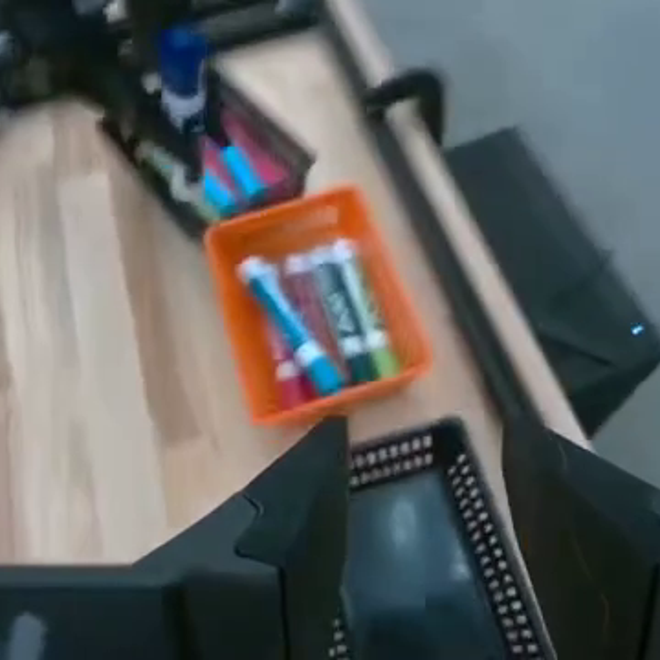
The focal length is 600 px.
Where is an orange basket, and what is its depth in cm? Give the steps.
Location: (299, 226)
Endpoints: (227, 333), (398, 282)
Size in the image = sqrt((398 - 227)^2 + (333 - 282)^2) = 178 px
Real size: about 11.6 cm
Distance = focal length * real size / size in the image = 600 * 11.6 / 178 = 39.1 cm
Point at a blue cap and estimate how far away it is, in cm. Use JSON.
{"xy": [180, 39], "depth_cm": 26.1}
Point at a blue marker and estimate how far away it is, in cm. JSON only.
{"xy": [259, 274], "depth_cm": 41.3}
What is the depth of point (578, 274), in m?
0.84
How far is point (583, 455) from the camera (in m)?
0.09
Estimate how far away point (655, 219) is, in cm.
146.6
